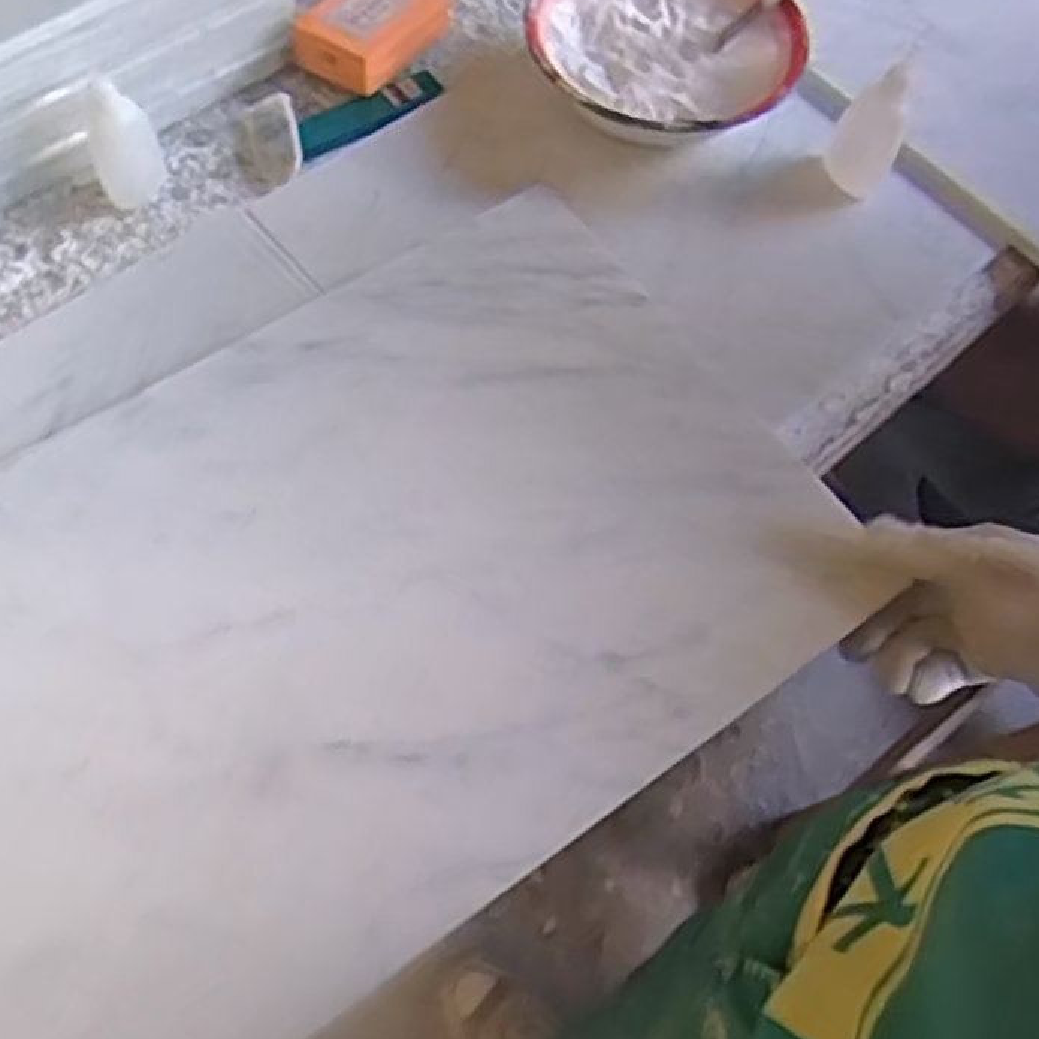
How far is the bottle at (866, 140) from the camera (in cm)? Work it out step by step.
Edge pixels: (906, 62), (841, 193)
Physical size ≈ 8.5 cm
Size in the image = √((906 − 841)² + (193 − 62)²) = 146 px
Focal length ≈ 1010 px
Depth = focal length × physical size ÷ size in the image = 1010 × 8.5 ÷ 146 = 58.8 cm
